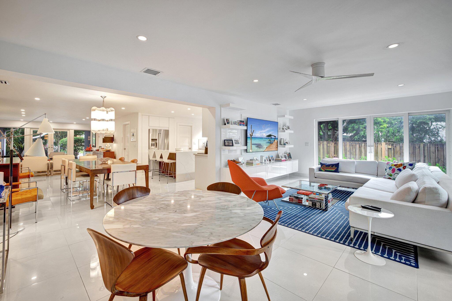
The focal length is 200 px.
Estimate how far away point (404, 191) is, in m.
2.44
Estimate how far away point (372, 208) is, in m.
2.31
